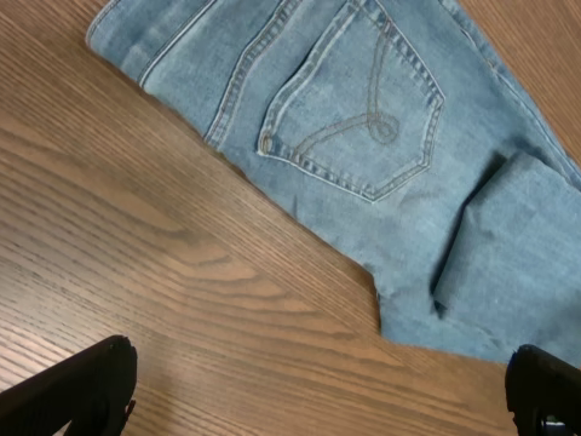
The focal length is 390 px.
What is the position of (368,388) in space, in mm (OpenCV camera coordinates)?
(77, 167, 380)

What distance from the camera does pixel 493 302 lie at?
37.4 cm

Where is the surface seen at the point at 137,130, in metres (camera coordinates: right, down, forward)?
(-0.105, -0.061, 0.283)

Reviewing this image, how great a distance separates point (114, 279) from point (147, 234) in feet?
0.133

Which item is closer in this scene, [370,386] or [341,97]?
[341,97]

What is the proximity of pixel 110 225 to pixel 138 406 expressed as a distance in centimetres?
14.8

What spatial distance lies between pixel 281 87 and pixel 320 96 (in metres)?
0.032

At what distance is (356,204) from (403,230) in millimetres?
56

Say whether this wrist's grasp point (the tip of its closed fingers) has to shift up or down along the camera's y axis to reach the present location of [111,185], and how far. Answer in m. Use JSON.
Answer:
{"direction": "up", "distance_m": 0.057}

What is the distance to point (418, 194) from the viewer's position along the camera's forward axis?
13.79 inches

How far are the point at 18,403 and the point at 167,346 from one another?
27.0cm

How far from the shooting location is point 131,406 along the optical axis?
321 mm

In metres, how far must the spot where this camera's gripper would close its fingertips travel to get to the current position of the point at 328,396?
0.307

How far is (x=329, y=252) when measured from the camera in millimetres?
340

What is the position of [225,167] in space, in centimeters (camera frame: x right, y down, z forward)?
(-4.8, -3.8, 30.3)

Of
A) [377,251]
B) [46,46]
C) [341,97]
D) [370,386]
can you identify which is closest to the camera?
[46,46]

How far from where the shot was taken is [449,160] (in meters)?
0.351

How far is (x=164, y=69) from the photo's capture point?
10.88 inches

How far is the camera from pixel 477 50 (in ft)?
1.074

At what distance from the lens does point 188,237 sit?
307 mm

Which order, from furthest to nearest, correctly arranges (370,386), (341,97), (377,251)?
(370,386) → (377,251) → (341,97)

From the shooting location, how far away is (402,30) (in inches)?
12.44

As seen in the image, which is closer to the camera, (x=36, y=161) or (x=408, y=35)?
(x=36, y=161)

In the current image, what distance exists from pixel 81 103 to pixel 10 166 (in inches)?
2.38

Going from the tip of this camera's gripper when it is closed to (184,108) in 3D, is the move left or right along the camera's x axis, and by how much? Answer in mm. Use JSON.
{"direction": "left", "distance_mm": 81}

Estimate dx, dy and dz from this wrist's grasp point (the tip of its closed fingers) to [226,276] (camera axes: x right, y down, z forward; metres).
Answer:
(-0.058, 0.013, 0.226)
